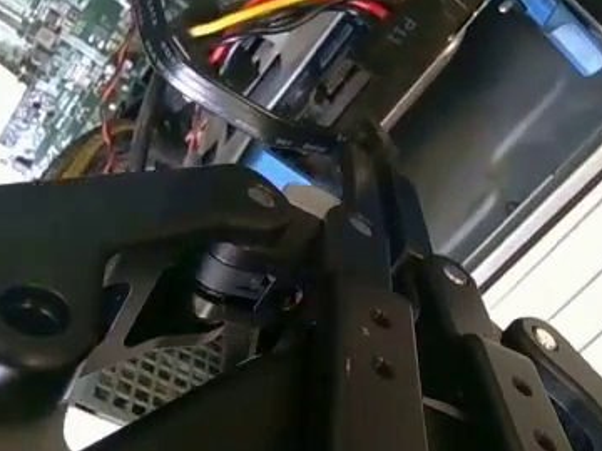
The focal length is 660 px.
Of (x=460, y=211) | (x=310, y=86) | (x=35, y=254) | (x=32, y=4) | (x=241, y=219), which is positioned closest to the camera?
(x=35, y=254)

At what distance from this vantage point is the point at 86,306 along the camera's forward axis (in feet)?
0.25

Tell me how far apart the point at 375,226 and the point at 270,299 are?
0.02m

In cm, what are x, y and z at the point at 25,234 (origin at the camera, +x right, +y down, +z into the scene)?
(-3.3, 0.1, 8.0)

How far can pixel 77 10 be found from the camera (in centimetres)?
28.0

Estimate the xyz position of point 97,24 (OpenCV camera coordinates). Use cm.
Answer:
(-8.6, -8.6, 28.4)

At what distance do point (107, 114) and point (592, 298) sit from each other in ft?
1.02

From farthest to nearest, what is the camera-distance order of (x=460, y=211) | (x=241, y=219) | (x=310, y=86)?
(x=460, y=211) > (x=310, y=86) > (x=241, y=219)

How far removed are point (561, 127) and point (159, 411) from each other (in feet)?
0.48

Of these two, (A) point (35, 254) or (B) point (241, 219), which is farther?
(B) point (241, 219)

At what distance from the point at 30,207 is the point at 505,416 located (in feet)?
0.21

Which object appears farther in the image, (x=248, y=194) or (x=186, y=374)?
(x=186, y=374)

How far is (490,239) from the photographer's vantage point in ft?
0.59

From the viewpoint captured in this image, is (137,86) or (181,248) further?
(137,86)

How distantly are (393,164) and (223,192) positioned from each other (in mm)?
54

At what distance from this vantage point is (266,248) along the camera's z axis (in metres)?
0.11

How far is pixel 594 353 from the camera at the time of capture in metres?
0.44

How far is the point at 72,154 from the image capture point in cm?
25.3

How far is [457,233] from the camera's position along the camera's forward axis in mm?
197

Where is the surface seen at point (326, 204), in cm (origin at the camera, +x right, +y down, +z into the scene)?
(0.5, -0.4, 12.8)

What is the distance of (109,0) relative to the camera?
279mm

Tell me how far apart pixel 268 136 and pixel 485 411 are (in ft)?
0.26

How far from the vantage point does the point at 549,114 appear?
0.19 meters
